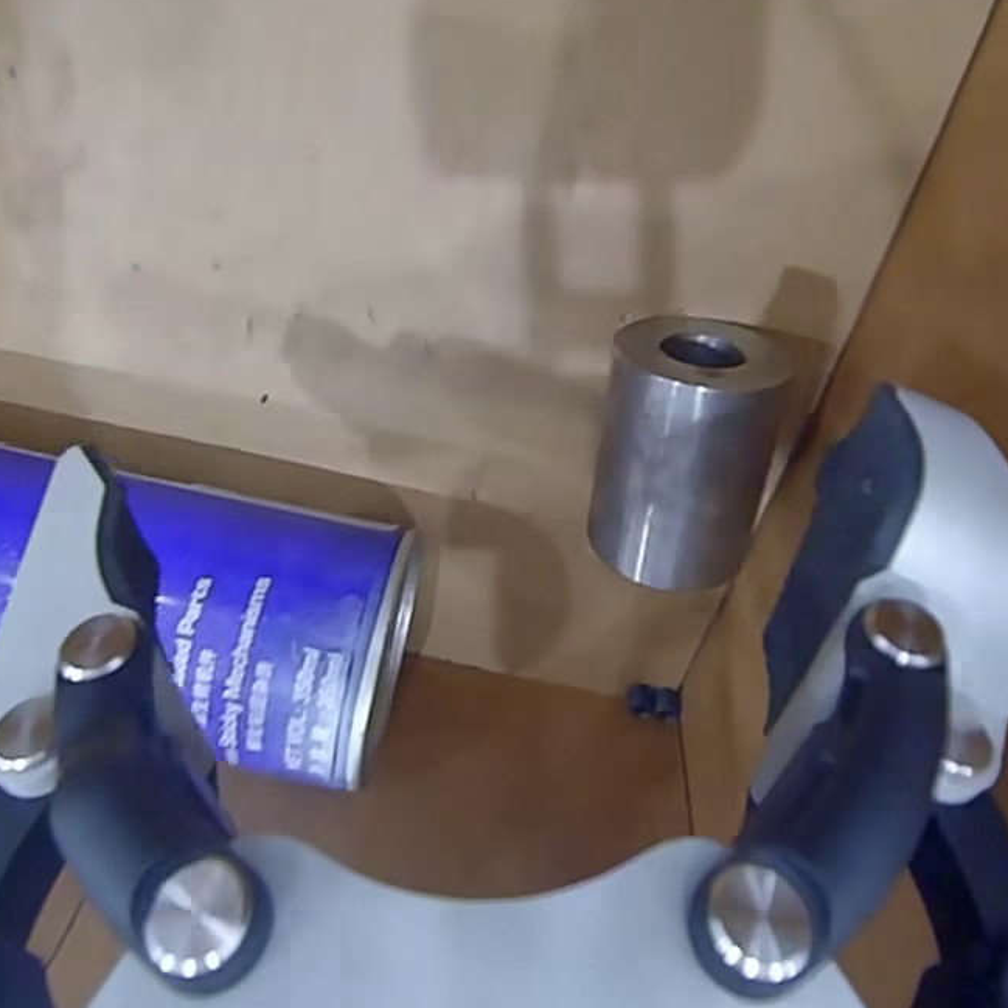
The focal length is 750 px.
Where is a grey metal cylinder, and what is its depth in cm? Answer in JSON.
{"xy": [690, 449], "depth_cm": 15.1}
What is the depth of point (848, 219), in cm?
16.0
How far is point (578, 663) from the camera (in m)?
0.229
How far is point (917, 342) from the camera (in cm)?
14.4
